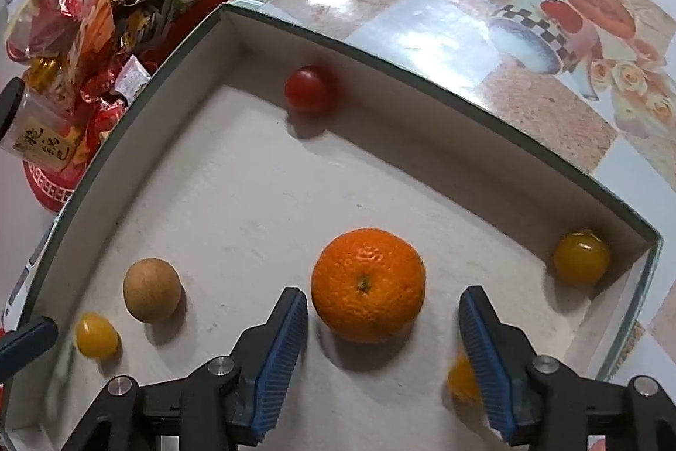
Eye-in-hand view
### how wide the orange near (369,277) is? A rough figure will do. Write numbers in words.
Three centimetres.

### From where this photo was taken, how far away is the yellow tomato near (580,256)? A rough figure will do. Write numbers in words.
Eleven centimetres.

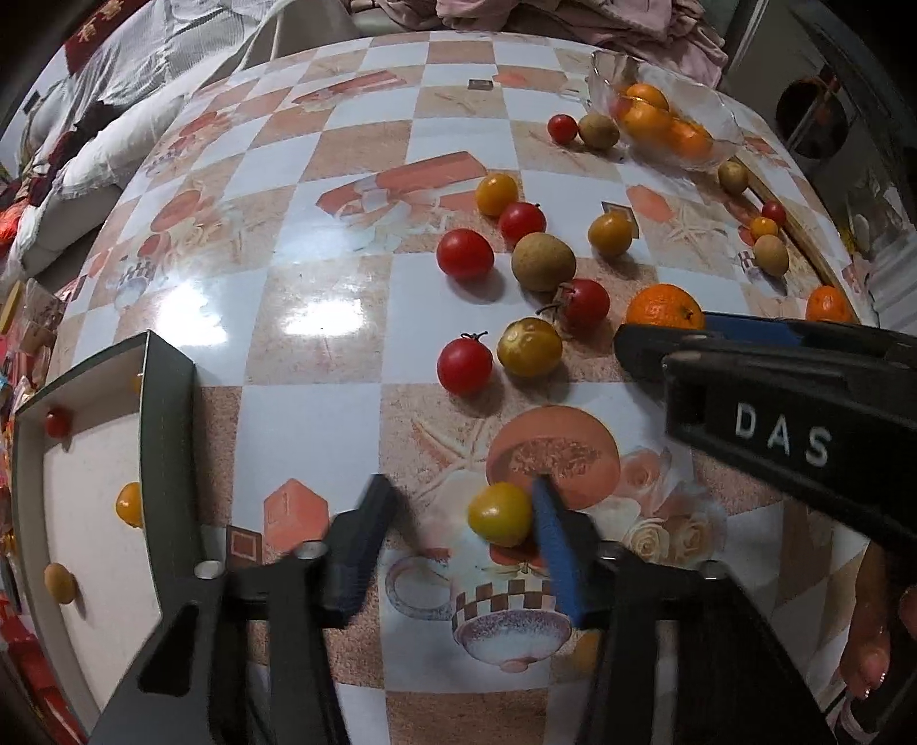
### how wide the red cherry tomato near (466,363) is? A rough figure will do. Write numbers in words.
Two centimetres.

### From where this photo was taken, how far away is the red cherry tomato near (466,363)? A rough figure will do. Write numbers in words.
Twelve centimetres.

